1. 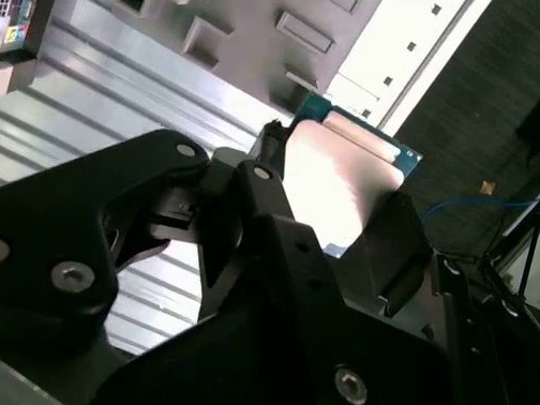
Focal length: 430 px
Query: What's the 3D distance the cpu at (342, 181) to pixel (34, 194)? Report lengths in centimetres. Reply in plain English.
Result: Measured in 3D, the distance from the cpu at (342, 181) to pixel (34, 194) is 10.1 cm.
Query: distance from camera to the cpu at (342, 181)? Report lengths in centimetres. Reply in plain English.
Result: Relative to the camera, the cpu at (342, 181) sits at a depth of 15.2 cm.
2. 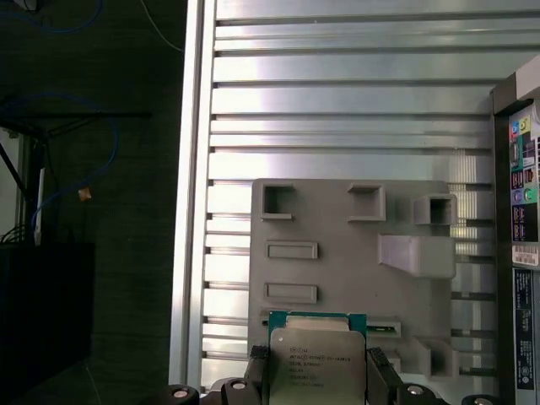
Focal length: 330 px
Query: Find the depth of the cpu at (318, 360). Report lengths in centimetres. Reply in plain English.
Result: Along the camera's viewing axis, the cpu at (318, 360) is 13.7 cm out.
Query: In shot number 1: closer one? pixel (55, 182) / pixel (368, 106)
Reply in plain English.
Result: Comparing pixel (55, 182) with pixel (368, 106), the nearer to the camera is pixel (55, 182).
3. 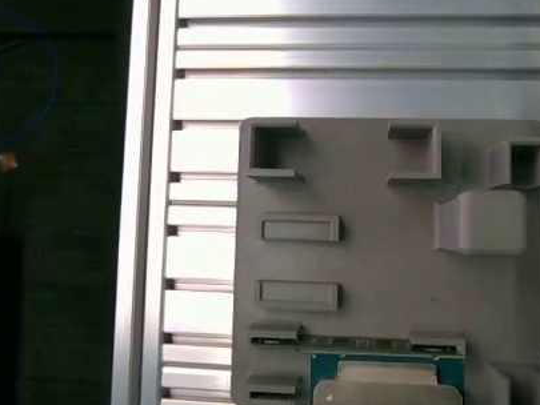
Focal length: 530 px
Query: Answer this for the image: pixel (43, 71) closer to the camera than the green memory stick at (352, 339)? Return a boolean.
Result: false
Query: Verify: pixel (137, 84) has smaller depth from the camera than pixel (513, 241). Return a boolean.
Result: false
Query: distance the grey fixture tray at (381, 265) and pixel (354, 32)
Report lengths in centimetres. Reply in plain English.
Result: In the real scene, the grey fixture tray at (381, 265) and pixel (354, 32) are separated by 17.2 cm, point to point.
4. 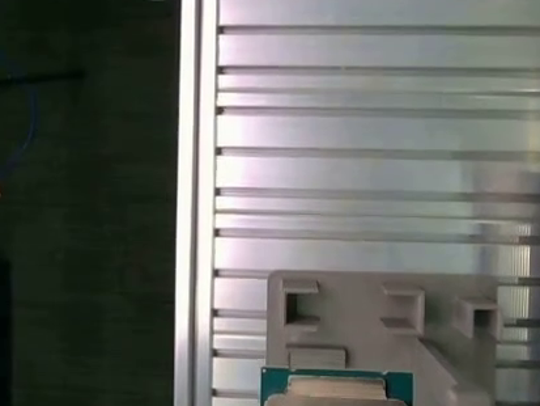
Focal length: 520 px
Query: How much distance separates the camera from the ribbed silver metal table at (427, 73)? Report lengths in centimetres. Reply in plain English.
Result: The distance from the camera to the ribbed silver metal table at (427, 73) comes out to 49.6 cm.
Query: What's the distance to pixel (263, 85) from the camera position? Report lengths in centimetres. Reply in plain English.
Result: Pixel (263, 85) is at a depth of 50.4 cm.
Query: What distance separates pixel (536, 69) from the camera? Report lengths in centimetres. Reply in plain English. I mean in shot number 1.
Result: Pixel (536, 69) sits 119.5 cm from the camera.
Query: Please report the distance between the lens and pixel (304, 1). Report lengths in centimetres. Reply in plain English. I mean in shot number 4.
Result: The z-distance from the camera to pixel (304, 1) is 49.9 cm.
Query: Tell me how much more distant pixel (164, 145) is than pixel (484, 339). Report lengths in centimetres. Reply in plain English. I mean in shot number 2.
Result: The difference in camera distance, pixel (164, 145) minus pixel (484, 339), is 92.2 cm.
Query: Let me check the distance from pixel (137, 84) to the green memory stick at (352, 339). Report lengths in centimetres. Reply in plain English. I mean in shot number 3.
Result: The straight-line distance between pixel (137, 84) and the green memory stick at (352, 339) is 24.8 cm.
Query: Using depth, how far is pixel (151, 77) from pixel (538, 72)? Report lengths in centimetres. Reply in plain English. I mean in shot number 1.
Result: In the real scene, pixel (151, 77) and pixel (538, 72) are separated by 121.3 cm, point to point.
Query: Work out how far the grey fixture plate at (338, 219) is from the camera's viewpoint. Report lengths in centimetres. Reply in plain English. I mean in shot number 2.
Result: The scene depth at the grey fixture plate at (338, 219) is 36.9 cm.
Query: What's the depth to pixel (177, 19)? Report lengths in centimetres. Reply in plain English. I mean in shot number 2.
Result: The distance from the camera to pixel (177, 19) comes out to 130.5 cm.
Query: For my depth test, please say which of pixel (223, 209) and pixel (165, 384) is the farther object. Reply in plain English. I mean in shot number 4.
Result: Measured from the camera, the farther of pixel (223, 209) and pixel (165, 384) is pixel (165, 384).
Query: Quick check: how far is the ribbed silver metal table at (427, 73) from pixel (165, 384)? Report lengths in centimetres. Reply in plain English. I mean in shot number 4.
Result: From the ribbed silver metal table at (427, 73) to pixel (165, 384) it is 111.7 cm.
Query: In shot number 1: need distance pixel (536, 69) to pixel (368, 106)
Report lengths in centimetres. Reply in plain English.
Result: A straight line from pixel (536, 69) to pixel (368, 106) would be 105.0 cm long.
